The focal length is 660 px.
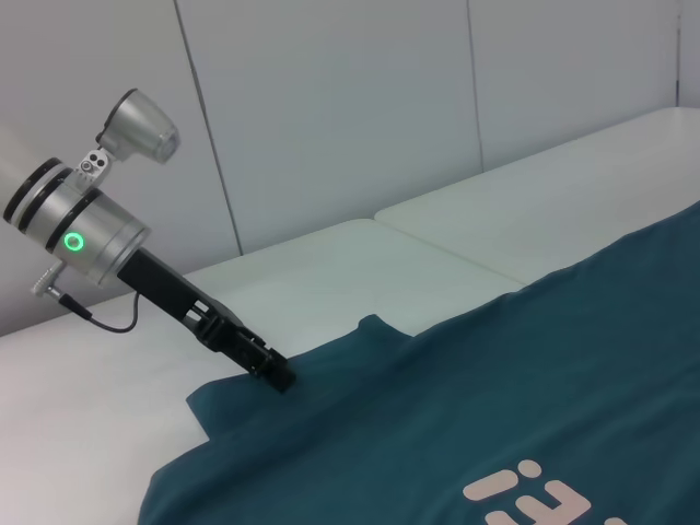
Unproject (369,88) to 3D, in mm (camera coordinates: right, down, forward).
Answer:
(17, -238, 887)

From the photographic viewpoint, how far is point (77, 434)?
0.538 meters

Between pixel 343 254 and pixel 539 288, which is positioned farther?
pixel 343 254

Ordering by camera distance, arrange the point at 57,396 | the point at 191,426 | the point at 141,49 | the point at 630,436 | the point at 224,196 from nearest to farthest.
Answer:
the point at 630,436, the point at 191,426, the point at 57,396, the point at 141,49, the point at 224,196

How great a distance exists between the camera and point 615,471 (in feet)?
1.282

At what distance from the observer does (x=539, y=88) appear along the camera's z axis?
1.014 m

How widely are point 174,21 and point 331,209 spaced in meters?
0.310

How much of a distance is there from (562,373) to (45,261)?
0.584 m

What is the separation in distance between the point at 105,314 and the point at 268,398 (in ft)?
1.075

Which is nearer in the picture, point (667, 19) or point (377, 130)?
point (377, 130)

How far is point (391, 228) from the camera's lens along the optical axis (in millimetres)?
867

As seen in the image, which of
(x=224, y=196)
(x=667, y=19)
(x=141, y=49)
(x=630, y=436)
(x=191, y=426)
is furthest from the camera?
(x=667, y=19)

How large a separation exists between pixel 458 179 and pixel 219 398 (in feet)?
1.910

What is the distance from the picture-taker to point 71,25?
70.1 centimetres

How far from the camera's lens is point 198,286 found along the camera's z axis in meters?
0.800

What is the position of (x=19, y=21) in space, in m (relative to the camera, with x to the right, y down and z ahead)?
(-0.341, -0.248, 0.676)

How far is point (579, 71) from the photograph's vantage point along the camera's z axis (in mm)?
1037

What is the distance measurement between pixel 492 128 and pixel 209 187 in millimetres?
438

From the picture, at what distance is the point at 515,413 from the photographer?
1.500ft

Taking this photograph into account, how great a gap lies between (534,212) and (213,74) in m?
0.421

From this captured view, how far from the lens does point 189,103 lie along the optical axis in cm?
78.2

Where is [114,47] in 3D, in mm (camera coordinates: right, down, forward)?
(-263, -237, 726)

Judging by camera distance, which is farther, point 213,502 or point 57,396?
point 57,396
